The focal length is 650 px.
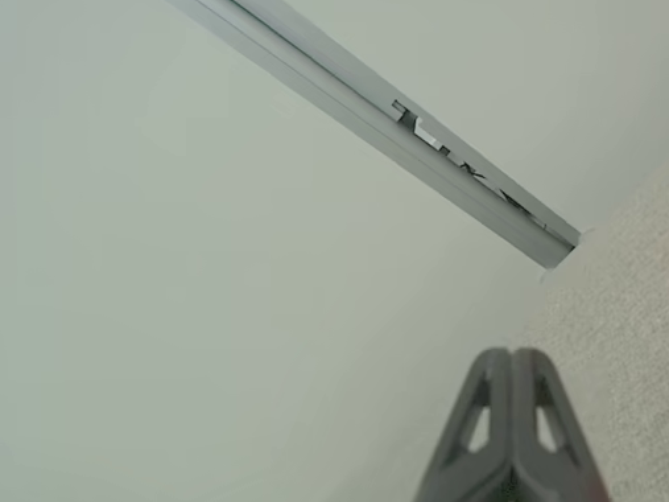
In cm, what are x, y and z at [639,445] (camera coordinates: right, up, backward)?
(12.1, -7.8, -23.8)

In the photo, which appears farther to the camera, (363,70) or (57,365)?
(57,365)

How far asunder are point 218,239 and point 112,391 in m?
0.325

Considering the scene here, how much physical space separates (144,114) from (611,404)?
0.627 metres

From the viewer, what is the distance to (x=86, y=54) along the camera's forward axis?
0.755m

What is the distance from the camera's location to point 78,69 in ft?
2.514

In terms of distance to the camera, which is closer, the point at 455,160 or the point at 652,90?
the point at 652,90

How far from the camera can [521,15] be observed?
62.3cm

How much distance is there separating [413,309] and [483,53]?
12.63 inches

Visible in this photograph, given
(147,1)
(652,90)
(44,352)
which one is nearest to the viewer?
(652,90)

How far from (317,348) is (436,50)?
41.3 cm

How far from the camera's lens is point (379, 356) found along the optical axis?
87.3cm

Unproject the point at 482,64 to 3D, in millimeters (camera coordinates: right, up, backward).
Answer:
(145, 186, -657)

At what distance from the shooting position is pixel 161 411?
101.3 cm

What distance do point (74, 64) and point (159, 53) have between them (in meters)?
0.090

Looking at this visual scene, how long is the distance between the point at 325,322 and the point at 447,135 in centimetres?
29.8

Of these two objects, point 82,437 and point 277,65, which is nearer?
point 277,65

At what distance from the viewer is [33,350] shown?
0.997 meters

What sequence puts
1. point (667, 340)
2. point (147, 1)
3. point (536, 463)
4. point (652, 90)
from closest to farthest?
1. point (536, 463)
2. point (667, 340)
3. point (652, 90)
4. point (147, 1)

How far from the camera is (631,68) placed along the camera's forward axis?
2.020ft

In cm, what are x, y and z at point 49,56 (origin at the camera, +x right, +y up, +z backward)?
(-27.2, 18.9, -76.5)

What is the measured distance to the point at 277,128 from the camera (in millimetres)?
745

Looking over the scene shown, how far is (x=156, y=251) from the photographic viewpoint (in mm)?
865
